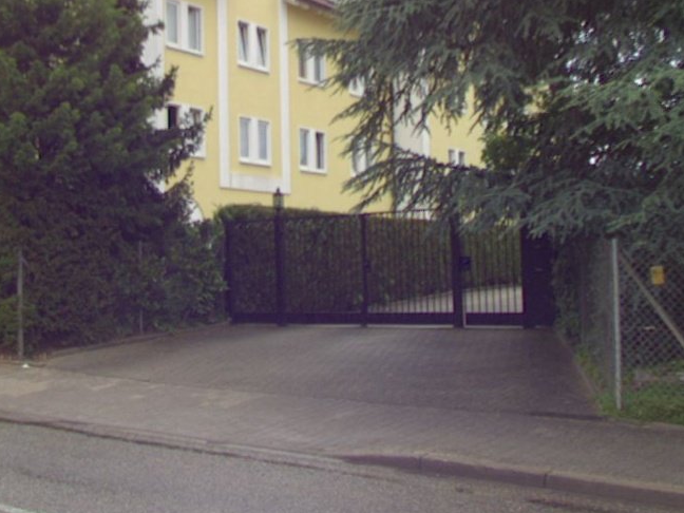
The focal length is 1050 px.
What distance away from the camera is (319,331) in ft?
57.1

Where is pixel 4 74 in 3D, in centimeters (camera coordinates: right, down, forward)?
(-478, -251, 1438)

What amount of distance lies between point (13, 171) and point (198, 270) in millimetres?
4505

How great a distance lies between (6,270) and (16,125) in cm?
208

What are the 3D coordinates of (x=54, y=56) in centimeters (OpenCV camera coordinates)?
(-439, -297, 1555)

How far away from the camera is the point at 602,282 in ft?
38.6

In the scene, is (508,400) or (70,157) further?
(70,157)

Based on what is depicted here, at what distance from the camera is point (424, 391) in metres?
11.7

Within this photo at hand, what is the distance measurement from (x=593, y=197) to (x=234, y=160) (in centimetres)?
2352

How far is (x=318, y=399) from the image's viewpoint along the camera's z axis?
1157 cm

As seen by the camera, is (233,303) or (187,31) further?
(187,31)

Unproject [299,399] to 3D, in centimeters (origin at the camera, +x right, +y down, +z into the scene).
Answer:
(-49, 151, 1165)

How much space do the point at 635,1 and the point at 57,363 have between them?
8814mm

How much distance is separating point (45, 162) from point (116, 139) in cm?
139

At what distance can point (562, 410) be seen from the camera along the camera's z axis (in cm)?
1053

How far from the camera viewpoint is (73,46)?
15482 mm

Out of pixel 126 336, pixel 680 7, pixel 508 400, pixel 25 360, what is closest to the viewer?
pixel 680 7

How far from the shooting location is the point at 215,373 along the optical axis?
13557 mm

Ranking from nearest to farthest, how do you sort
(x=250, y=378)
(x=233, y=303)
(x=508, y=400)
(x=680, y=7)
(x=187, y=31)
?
(x=680, y=7) < (x=508, y=400) < (x=250, y=378) < (x=233, y=303) < (x=187, y=31)

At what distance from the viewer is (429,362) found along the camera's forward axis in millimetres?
13749

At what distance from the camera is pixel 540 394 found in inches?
449

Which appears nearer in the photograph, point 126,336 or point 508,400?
point 508,400

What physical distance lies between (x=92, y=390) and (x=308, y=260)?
9.12 m
